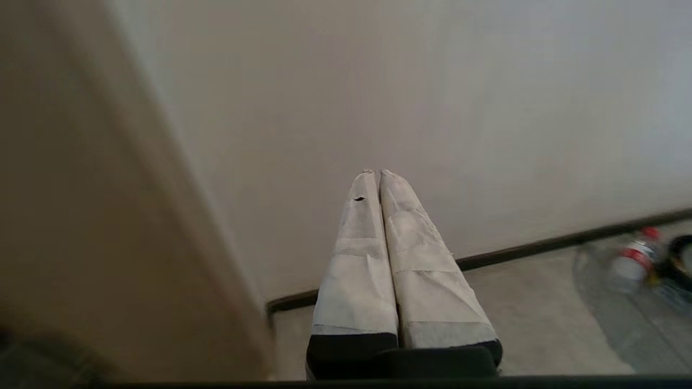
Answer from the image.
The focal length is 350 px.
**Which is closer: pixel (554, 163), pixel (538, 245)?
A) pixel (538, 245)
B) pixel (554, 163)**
B

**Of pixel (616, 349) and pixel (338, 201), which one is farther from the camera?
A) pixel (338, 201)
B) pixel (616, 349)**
B

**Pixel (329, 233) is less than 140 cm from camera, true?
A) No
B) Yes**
B

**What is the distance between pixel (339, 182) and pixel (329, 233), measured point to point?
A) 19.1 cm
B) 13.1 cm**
B

